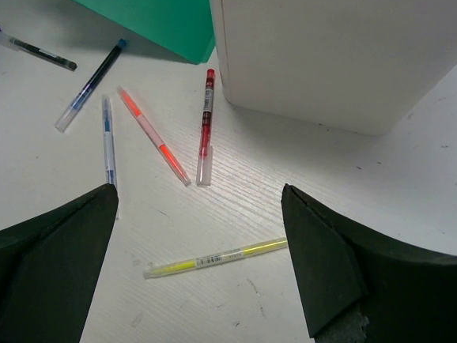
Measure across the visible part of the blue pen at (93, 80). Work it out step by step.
True size ≈ 14.3 cm
Edge pixels: (58, 130), (123, 40)
Apparent size = √((123 − 58)² + (130 − 40)²) = 111 px
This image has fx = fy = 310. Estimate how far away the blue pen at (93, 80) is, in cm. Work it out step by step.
Distance = focal length × true size ÷ apparent size = 310 × 14.3 ÷ 111 = 39.9 cm
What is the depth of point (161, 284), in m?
0.30
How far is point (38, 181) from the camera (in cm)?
35.5
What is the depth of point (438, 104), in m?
0.33
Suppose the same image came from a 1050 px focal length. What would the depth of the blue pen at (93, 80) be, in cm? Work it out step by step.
Distance = focal length × true size ÷ apparent size = 1050 × 14.3 ÷ 111 = 135.3 cm
